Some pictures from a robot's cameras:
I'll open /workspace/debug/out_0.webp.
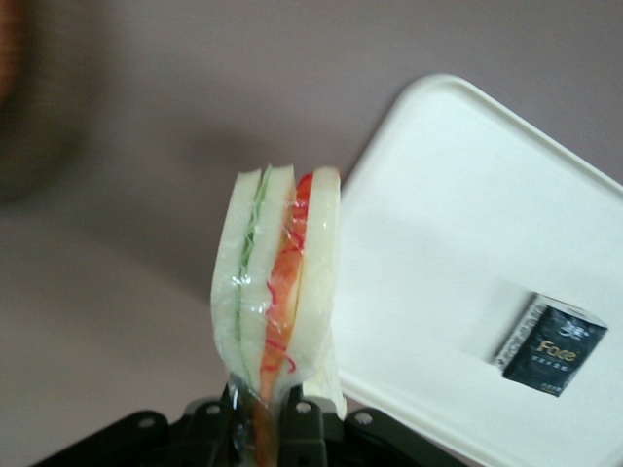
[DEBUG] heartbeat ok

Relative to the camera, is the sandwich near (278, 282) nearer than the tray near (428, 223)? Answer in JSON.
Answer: {"answer": true}
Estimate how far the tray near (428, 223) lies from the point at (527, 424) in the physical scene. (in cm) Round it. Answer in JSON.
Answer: {"answer_cm": 22}
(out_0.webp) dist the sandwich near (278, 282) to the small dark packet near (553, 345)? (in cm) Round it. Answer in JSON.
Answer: {"answer_cm": 28}
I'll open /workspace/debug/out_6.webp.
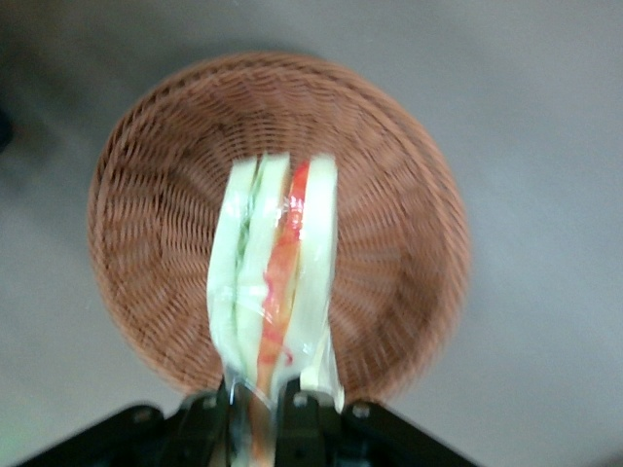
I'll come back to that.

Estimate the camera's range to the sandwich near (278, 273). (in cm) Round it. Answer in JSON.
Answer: {"answer_cm": 14}
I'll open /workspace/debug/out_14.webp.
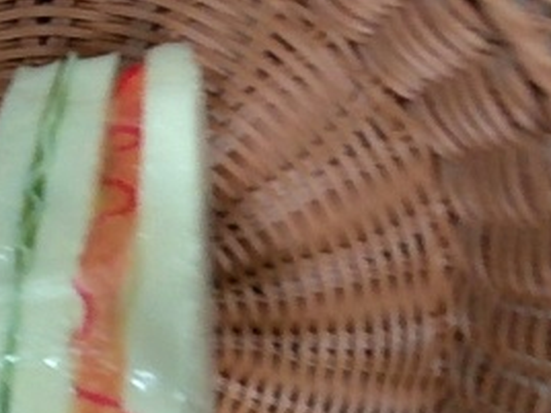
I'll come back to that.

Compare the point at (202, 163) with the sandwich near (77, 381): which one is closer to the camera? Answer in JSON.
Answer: {"answer": "sandwich near (77, 381)"}
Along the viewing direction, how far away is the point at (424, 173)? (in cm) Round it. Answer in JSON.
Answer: {"answer_cm": 21}
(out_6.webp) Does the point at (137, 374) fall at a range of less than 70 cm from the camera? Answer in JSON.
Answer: {"answer": true}
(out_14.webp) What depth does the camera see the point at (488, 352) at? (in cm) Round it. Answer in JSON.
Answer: {"answer_cm": 22}
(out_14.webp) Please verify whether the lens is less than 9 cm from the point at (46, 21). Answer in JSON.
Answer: {"answer": false}
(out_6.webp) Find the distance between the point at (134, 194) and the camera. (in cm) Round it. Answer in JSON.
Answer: {"answer_cm": 30}
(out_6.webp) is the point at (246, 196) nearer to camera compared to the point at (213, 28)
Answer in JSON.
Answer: {"answer": true}
